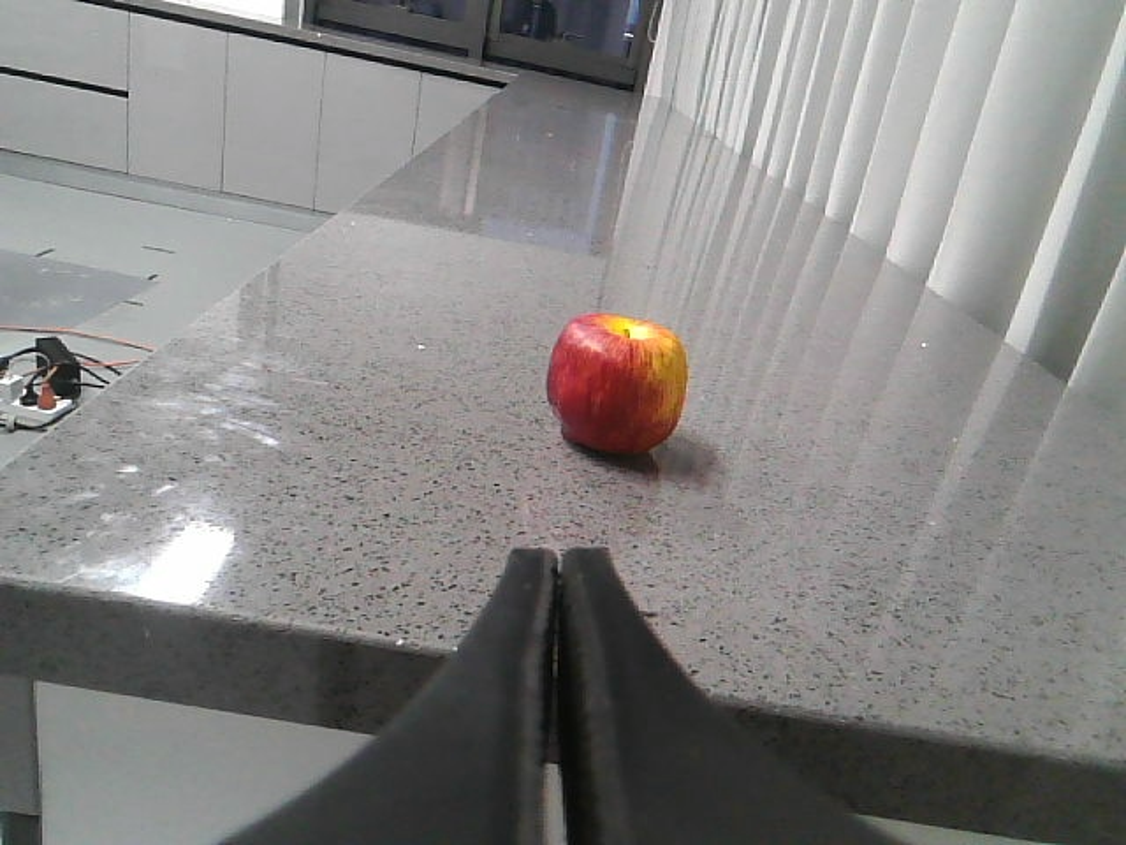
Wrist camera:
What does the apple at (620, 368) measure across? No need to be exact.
roughly 7 centimeters
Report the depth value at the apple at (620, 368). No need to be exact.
That's 42 centimeters.
